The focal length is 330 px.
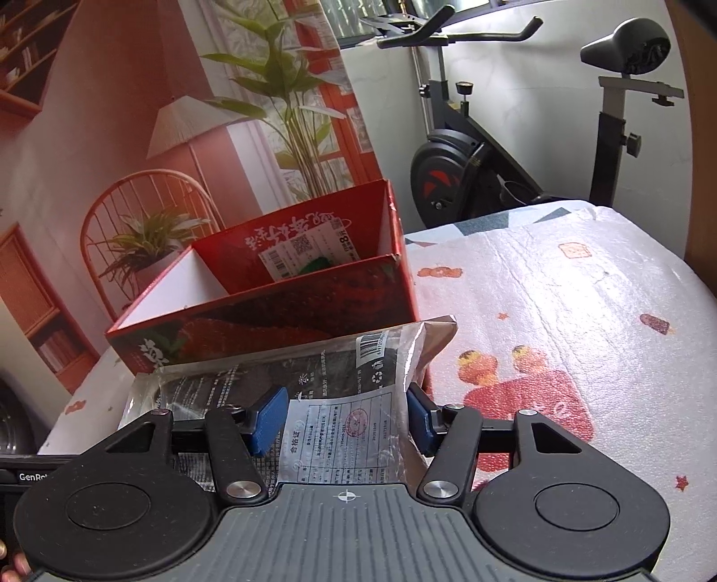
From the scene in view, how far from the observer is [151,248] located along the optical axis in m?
0.81

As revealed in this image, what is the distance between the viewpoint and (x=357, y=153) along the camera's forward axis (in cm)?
93.0

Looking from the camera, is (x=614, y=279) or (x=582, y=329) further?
(x=614, y=279)

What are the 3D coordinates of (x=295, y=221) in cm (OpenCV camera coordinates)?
(-6.4, -12.4, 44.0)

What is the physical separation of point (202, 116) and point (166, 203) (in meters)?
0.25

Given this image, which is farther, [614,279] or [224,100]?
[224,100]

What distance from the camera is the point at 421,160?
44.93 inches

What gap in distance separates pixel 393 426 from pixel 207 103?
3.003 feet

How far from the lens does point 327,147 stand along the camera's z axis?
35.04 inches

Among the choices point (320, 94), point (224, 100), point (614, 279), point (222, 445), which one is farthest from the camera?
point (320, 94)

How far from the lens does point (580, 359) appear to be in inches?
9.32

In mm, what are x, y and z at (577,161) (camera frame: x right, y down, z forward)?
(769, -497, 808)

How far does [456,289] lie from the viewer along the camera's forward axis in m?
0.39

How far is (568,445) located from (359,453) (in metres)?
0.08

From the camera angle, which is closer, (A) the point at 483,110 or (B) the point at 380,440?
(B) the point at 380,440

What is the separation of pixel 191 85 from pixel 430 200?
94.4 cm

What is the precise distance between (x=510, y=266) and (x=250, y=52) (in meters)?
0.85

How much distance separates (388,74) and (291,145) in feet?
2.33

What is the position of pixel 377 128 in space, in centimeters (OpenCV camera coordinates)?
(14.4, -76.9, 123.5)

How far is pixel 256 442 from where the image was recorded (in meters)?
0.09

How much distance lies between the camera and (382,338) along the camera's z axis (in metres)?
0.17

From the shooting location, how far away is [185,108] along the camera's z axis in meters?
0.69

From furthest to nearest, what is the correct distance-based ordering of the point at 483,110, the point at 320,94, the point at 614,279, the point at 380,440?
the point at 483,110 > the point at 320,94 > the point at 614,279 > the point at 380,440
